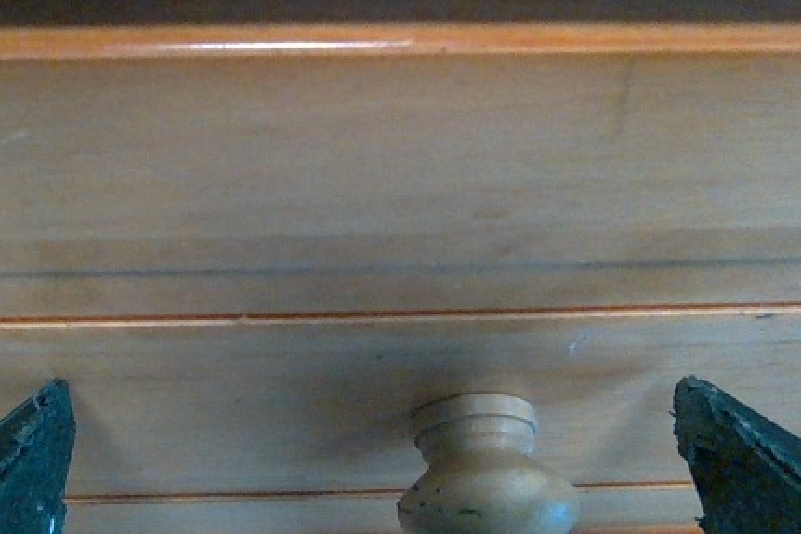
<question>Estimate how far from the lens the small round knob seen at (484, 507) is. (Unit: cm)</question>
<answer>About 9.5 centimeters.</answer>
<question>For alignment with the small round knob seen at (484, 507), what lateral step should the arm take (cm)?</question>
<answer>Right: 1.6 centimeters.</answer>
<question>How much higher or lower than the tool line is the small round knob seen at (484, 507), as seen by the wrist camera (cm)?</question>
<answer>Down: 0.8 centimeters.</answer>
